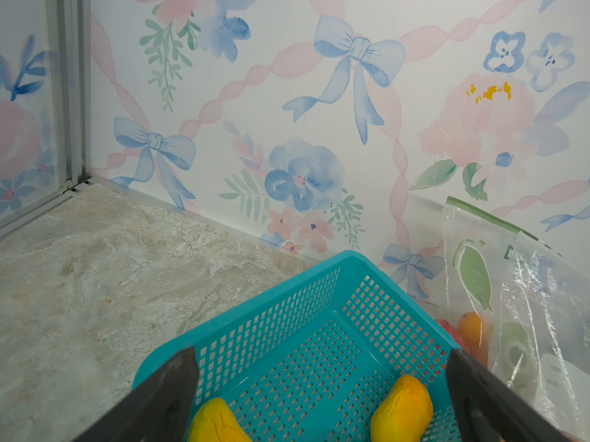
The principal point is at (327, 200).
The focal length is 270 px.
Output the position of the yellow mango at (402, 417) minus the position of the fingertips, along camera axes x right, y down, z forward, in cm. (9.7, 19.0, 23.1)
